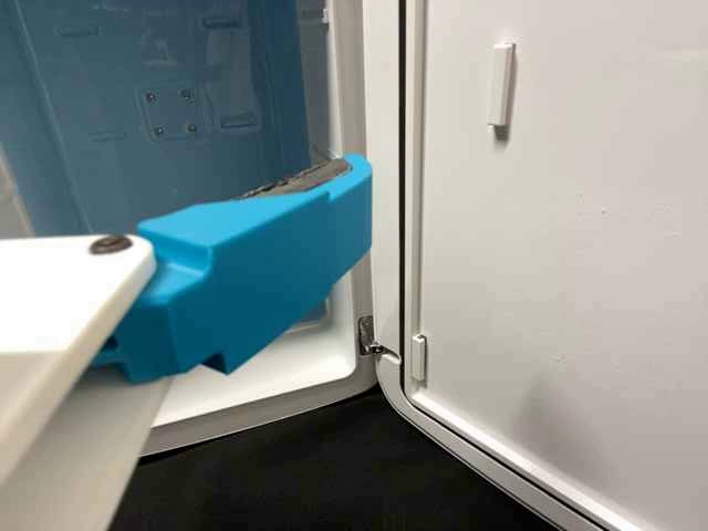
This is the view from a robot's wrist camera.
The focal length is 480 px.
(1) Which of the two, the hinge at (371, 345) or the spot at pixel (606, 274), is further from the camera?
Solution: hinge at (371, 345)
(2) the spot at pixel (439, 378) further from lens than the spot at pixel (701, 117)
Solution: yes
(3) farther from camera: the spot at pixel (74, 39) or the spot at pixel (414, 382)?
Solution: spot at pixel (74, 39)
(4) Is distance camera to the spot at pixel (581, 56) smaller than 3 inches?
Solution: no
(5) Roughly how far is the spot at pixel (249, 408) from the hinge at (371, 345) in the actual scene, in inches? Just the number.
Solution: 4.1
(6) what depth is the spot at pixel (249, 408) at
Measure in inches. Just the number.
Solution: 14.2
